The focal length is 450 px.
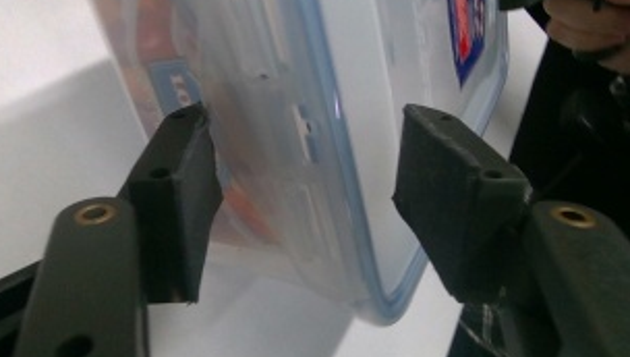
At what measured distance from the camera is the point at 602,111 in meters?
0.465

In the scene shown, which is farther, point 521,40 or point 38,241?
point 521,40

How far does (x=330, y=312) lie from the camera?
17.7cm

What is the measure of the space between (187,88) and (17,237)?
0.206 feet

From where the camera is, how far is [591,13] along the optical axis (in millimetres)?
277

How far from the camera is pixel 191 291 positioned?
0.083 m

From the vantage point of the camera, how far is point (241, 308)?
0.153m

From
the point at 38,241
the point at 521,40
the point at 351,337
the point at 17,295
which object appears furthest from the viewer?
the point at 521,40

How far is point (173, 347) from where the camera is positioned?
0.439ft

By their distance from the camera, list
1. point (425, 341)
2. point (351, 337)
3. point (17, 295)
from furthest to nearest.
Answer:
1. point (425, 341)
2. point (351, 337)
3. point (17, 295)

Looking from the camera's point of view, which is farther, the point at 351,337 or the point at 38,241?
the point at 351,337

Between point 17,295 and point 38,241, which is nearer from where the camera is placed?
point 17,295

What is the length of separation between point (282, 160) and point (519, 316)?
0.056 metres

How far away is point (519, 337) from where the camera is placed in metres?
0.075

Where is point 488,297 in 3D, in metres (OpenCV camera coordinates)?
(0.032, 0.022, 0.088)

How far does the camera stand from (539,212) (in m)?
0.075

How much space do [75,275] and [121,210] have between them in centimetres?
1.6

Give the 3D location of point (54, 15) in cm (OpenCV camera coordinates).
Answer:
(-9.4, -5.9, 15.1)

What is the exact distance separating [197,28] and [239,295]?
93 millimetres

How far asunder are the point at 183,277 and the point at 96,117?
0.299 ft

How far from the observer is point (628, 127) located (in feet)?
1.492

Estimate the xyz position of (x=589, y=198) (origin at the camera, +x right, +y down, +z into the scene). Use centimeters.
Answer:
(27.5, 1.9, 47.7)

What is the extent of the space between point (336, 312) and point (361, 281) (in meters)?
0.069
